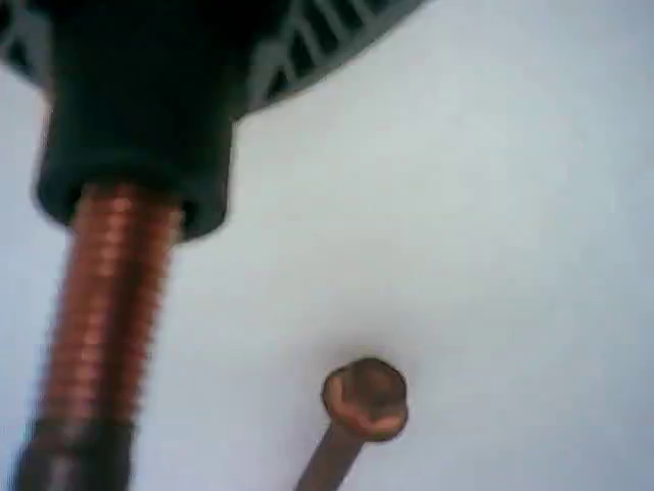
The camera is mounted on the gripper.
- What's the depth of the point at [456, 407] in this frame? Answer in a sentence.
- From where the picture was taken, the point at [456, 407] is about 7.5 in away.
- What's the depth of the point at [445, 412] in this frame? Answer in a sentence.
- From where the picture was taken, the point at [445, 412] is about 7.5 in away.
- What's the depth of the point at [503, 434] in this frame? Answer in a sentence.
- From where the picture was taken, the point at [503, 434] is about 7.4 in away.
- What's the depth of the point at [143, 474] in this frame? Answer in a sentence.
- From where the picture was taken, the point at [143, 474] is about 7.0 in away.
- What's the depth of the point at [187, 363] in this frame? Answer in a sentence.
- From where the picture was taken, the point at [187, 363] is about 7.6 in away.
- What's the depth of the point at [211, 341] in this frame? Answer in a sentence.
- From where the picture was taken, the point at [211, 341] is about 7.6 in away.
